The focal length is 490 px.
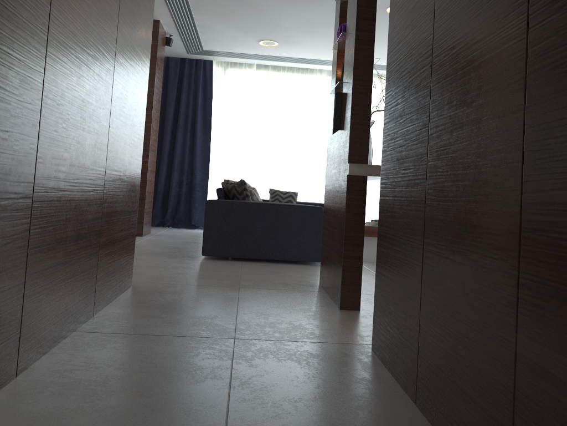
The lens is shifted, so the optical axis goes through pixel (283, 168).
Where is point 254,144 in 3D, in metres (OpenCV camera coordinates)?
(-0.45, -0.38, 7.50)

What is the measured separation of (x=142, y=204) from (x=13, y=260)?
4428 millimetres

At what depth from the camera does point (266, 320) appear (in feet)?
7.27

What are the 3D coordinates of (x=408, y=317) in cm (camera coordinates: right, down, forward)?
(38, 45, 149)

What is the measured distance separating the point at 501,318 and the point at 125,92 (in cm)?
197

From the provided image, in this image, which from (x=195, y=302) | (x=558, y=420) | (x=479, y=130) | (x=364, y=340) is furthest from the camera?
(x=195, y=302)

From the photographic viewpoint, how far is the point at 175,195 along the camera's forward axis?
7326 millimetres

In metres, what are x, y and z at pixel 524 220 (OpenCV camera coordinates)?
(0.45, 0.09, 0.91)

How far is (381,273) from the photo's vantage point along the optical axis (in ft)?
5.95

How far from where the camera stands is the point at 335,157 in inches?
116

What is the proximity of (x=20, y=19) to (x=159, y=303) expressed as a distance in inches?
61.3

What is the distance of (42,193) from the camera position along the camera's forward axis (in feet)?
4.89

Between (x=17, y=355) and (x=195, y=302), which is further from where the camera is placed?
(x=195, y=302)

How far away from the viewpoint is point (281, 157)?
7537 millimetres

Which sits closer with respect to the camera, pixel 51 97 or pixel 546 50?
pixel 546 50

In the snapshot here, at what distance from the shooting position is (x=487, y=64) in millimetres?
1093

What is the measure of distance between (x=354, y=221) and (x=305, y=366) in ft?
3.41

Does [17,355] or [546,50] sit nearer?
[546,50]

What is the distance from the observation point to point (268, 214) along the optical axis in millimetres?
4125

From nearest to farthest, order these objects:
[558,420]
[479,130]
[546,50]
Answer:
[558,420], [546,50], [479,130]

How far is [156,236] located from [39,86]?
4.62 m

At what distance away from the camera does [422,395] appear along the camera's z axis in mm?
1338

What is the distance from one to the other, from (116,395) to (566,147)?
1236mm
